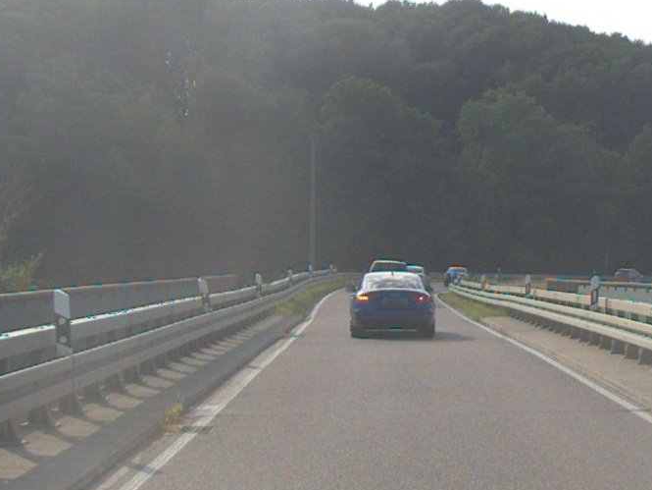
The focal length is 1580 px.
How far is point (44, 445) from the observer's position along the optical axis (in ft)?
39.4

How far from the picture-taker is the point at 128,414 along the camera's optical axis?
47.2ft

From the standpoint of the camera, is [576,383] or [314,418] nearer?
[314,418]

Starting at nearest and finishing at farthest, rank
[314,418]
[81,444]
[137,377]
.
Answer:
[81,444] → [314,418] → [137,377]

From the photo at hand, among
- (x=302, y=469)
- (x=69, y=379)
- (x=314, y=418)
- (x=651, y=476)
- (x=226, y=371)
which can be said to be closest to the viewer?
(x=651, y=476)

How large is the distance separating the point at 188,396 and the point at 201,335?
9.30m

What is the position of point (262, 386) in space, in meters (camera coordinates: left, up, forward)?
(0.74, -1.60, 19.00)

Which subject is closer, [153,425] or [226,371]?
[153,425]

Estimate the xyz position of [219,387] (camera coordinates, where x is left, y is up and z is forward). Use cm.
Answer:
(123, -158, 1873)

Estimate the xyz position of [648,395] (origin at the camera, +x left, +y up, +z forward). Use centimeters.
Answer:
(-347, -154, 1681)

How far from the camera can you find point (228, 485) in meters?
10.5

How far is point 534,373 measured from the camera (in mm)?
20388

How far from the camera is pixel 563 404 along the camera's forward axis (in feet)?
53.2

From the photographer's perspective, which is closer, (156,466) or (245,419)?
(156,466)

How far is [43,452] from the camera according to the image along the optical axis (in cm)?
1164

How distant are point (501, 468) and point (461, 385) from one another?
7415 millimetres

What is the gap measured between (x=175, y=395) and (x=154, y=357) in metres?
4.49

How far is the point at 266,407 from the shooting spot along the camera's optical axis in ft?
53.5

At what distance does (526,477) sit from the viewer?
10.6 metres

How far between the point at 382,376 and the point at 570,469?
918cm

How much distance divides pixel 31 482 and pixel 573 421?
575cm

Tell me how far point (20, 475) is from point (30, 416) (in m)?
3.56

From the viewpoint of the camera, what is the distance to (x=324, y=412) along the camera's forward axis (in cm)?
1553
